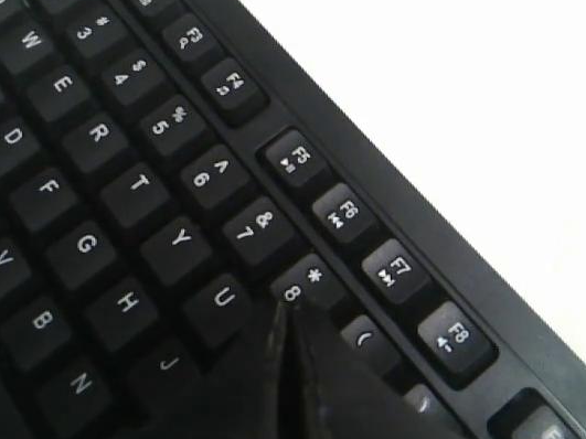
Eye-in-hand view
The point at (461, 77) and the point at (238, 119): which of them is farther from the lens?
a) the point at (461, 77) b) the point at (238, 119)
-> a)
The point at (358, 322) and the point at (418, 162): which of them is farther from the lens?
a) the point at (418, 162) b) the point at (358, 322)
-> a)
If I'm looking through this camera, how far away is the point at (508, 299)?
a) 128 mm b) 84 mm
-> a)
How far is the point at (375, 287) from me, looking through this camera?
a) 430 mm b) 127 mm c) 69 mm d) 234 mm
-> b)
Please give distance of the point at (147, 247) from the point at (358, 322).
a) 25 mm b) 37 mm c) 54 mm
-> c)
What distance separates the point at (147, 247) from the camera?
a) 29 mm b) 133 mm c) 48 mm d) 80 mm
-> b)
